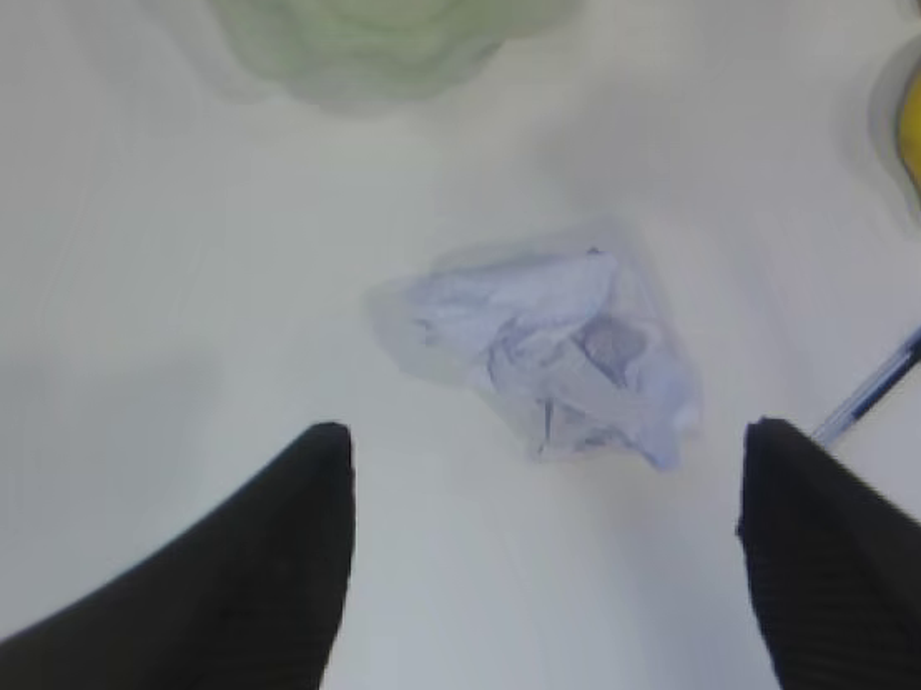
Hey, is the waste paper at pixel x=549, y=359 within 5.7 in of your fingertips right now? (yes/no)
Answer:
No
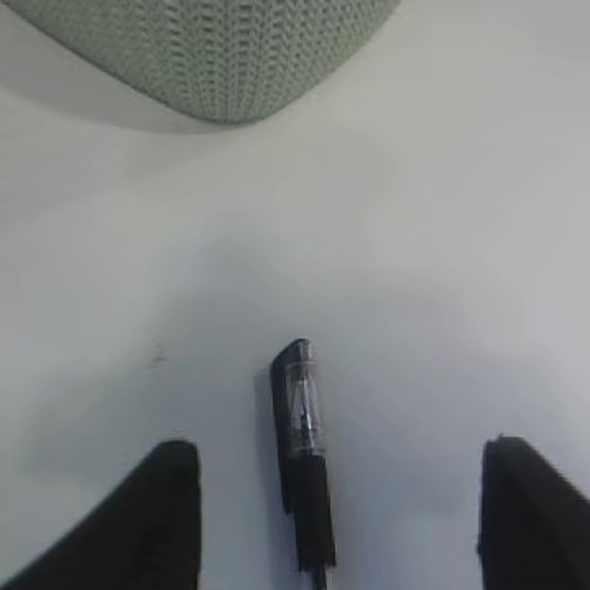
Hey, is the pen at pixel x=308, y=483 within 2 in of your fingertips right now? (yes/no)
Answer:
No
